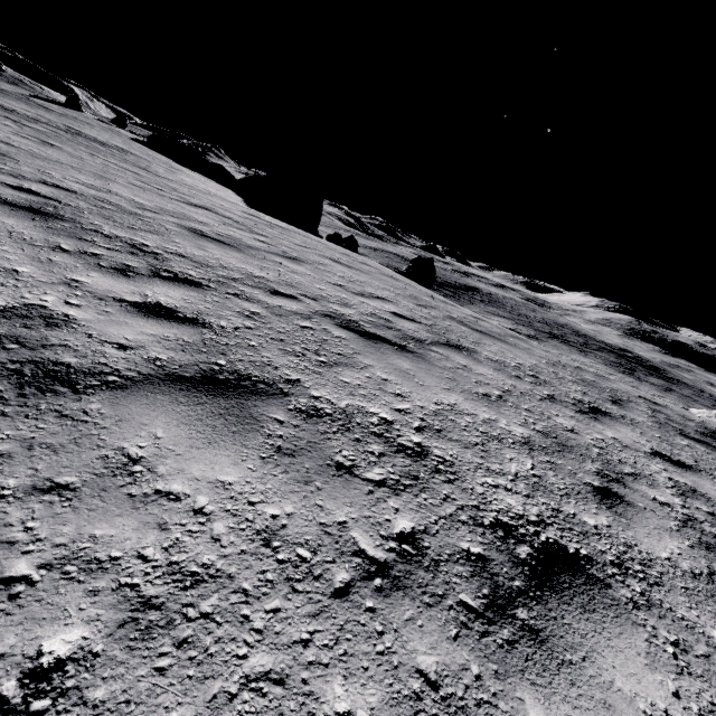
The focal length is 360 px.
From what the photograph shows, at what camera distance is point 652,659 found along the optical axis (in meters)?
1.59

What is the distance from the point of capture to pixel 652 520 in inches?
108

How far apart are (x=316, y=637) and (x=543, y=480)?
217 centimetres

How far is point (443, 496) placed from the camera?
2.12 metres

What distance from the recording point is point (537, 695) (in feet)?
4.20

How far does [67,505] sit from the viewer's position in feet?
4.29

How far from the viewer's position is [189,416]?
6.47 feet

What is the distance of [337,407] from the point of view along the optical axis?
262cm

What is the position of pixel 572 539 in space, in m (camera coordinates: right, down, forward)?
(1.30, 1.11, 2.18)

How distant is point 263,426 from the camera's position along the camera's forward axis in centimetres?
212

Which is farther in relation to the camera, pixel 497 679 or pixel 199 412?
pixel 199 412

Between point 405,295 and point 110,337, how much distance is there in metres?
7.00

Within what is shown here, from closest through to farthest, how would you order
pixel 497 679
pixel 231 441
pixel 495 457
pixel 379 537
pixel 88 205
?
pixel 497 679, pixel 379 537, pixel 231 441, pixel 495 457, pixel 88 205

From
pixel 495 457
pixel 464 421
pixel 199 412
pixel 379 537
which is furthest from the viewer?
pixel 464 421

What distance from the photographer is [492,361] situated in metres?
5.65

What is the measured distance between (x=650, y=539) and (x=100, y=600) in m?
3.20

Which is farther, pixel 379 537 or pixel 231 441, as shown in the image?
pixel 231 441

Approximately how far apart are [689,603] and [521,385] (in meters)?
3.15

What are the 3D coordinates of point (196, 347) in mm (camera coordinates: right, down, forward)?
(-1221, -80, 2703)

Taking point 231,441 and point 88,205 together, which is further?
point 88,205

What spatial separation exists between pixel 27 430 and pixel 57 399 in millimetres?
243

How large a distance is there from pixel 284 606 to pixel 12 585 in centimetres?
80

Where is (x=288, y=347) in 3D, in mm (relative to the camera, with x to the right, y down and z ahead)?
(-646, -98, 3307)
